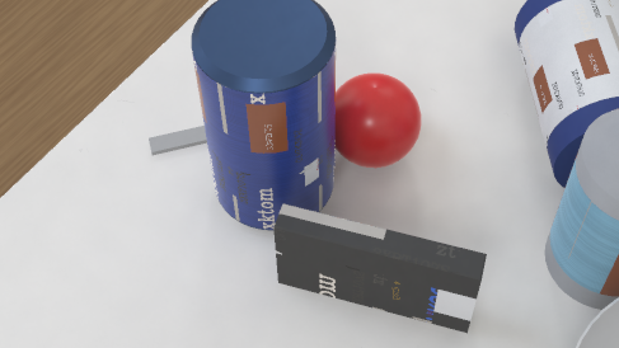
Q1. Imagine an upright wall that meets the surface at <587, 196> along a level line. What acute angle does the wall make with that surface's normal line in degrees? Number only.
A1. 89

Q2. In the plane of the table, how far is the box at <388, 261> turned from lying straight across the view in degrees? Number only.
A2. 17

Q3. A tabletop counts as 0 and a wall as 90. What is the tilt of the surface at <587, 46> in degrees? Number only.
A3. 18

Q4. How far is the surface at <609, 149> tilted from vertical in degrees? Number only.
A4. 31

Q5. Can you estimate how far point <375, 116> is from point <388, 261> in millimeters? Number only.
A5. 87

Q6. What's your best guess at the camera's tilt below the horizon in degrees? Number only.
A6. 55

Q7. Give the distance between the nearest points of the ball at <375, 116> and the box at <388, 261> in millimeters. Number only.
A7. 56

